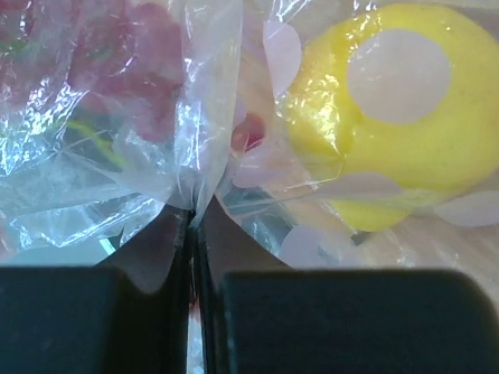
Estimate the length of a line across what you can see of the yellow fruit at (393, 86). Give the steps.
Physical span ~ 7.9 cm
Endpoints: (358, 16), (448, 196)
Span in pixels = sqrt((448 - 358)**2 + (196 - 16)**2) = 201 px
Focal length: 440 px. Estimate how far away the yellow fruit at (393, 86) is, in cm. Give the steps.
Depth = focal length * physical span / span in pixels = 440 * 7.9 / 201 = 17.3 cm
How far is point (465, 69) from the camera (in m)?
0.16
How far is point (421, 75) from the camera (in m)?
0.16
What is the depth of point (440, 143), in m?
0.16
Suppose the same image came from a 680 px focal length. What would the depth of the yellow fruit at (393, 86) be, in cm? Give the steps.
Depth = focal length * physical span / span in pixels = 680 * 7.9 / 201 = 26.7 cm
